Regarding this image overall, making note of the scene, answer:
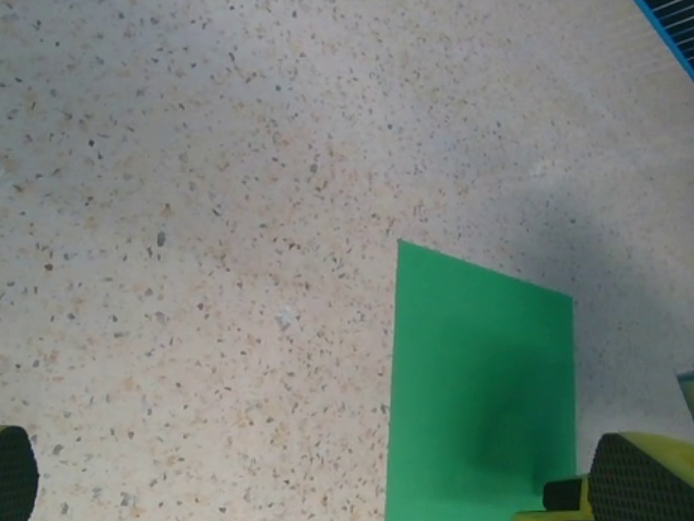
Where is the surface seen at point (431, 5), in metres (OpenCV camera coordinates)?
(0.051, -0.153, 0.350)

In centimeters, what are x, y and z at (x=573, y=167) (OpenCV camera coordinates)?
(17.2, -7.2, 45.9)

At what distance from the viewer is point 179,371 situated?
21.0 cm

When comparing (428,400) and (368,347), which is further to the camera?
(428,400)

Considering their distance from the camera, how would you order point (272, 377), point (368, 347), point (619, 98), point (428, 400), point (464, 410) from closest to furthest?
point (272, 377) < point (368, 347) < point (428, 400) < point (464, 410) < point (619, 98)

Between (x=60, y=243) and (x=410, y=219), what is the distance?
0.594 ft

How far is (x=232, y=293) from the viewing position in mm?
230

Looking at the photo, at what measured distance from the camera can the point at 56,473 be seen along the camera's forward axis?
17.7 centimetres

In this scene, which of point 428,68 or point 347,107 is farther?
point 428,68

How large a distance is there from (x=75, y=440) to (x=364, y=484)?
0.135 meters

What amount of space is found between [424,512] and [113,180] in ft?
0.712

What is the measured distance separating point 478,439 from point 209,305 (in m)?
0.187

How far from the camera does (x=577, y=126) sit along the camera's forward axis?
0.474m

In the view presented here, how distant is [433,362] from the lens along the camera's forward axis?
31.3 centimetres

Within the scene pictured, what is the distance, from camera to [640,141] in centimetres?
56.8

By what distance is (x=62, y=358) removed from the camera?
0.596ft

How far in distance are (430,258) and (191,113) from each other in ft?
0.506

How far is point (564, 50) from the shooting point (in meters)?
0.472

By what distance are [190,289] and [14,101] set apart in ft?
0.286

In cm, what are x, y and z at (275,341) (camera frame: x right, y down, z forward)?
(-3.0, 3.4, 24.3)

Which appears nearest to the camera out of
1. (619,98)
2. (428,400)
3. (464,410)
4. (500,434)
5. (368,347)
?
(368,347)

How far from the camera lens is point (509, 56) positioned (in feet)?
1.342

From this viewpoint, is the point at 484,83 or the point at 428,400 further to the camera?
the point at 484,83
